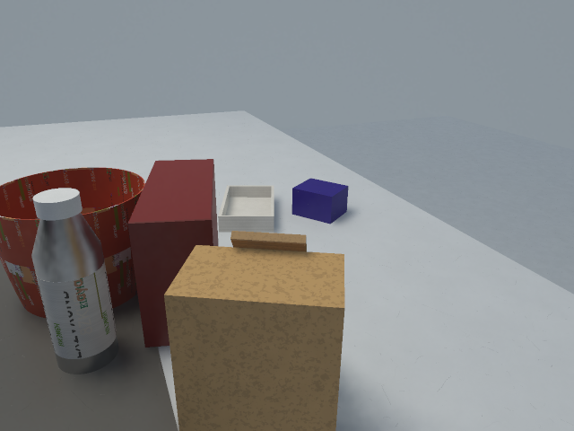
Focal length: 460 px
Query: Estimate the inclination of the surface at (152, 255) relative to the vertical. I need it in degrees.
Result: 0°
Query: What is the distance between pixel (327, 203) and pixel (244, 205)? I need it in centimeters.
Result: 13.3 cm
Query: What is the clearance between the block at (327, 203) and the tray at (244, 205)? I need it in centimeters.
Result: 2.6 cm
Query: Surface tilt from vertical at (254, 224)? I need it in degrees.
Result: 0°
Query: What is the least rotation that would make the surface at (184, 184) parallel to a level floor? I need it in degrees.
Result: 0°
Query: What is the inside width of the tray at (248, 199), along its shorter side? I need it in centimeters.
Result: 6.4 cm
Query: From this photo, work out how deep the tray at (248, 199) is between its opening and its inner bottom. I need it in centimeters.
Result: 1.8 cm
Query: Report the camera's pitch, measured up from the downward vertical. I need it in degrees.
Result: 67°
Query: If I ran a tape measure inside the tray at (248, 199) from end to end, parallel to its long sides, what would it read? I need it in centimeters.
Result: 11.3 cm
